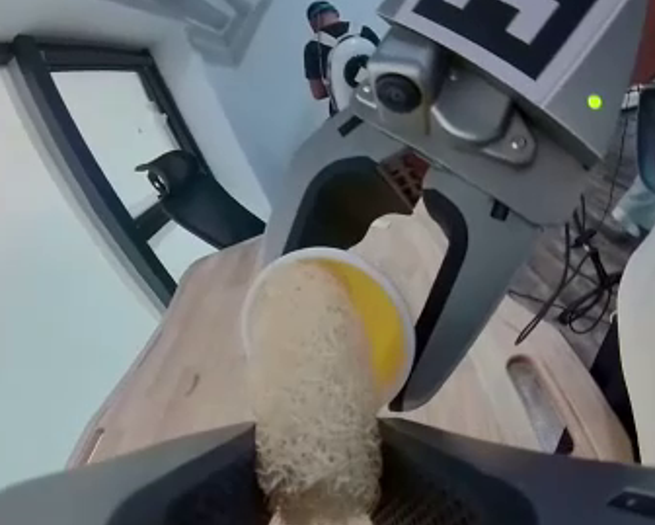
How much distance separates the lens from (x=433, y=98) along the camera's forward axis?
92mm

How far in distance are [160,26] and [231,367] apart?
5.765ft

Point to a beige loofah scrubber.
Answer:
(316,391)

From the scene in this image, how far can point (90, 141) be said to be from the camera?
928 millimetres

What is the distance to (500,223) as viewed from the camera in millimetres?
97

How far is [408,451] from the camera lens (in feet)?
0.237

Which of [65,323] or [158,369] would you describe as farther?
[65,323]

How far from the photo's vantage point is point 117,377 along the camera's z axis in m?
0.819

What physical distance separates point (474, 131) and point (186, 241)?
1519 millimetres

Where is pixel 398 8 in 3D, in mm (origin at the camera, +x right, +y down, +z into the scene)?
(25, -87, 82)

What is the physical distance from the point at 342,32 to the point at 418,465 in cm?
203.4

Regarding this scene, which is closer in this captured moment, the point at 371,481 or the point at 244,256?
the point at 371,481

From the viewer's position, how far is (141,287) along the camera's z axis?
1.057m

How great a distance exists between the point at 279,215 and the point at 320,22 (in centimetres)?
201.1

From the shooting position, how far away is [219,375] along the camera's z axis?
1.417 ft

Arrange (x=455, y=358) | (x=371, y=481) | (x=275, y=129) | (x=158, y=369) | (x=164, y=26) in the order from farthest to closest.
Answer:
(x=275, y=129), (x=164, y=26), (x=158, y=369), (x=455, y=358), (x=371, y=481)

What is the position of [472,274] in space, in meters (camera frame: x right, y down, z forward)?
(0.052, 0.004, 0.100)

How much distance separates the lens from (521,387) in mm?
255

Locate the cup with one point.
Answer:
(351, 315)
